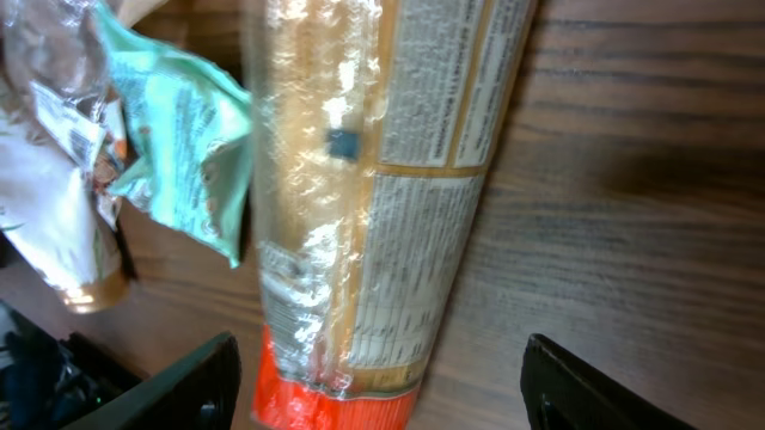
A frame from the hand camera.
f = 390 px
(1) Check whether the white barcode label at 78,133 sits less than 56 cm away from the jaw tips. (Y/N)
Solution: Y
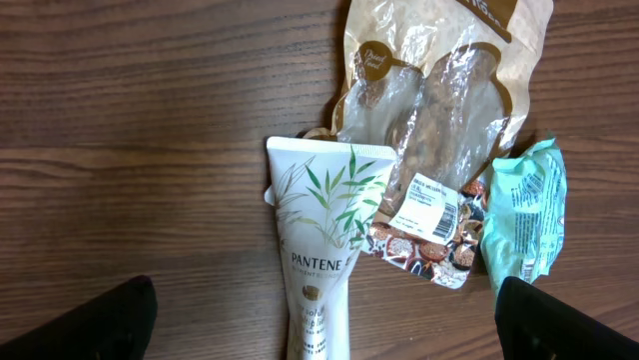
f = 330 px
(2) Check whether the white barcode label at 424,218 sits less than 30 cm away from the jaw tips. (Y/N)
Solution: Y
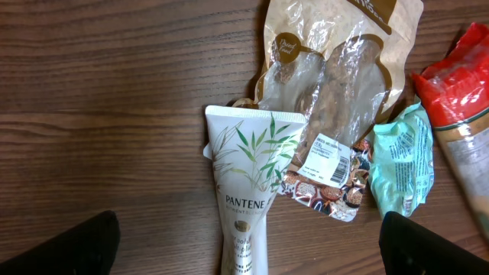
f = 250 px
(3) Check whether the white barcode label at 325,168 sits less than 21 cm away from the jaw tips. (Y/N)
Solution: Y
